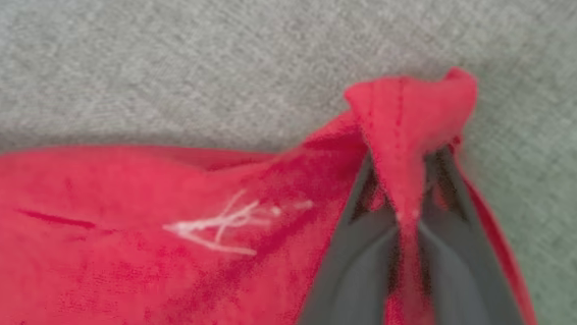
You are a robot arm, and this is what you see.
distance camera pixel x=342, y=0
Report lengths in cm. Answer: 9.2 centimetres.
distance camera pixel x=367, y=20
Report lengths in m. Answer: 0.091 metres.
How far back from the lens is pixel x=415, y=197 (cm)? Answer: 7.8 centimetres.
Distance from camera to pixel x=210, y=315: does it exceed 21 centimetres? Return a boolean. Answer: False
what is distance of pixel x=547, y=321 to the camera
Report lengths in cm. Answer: 9.5 centimetres.
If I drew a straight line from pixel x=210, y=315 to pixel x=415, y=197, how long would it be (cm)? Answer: 5.3 centimetres.
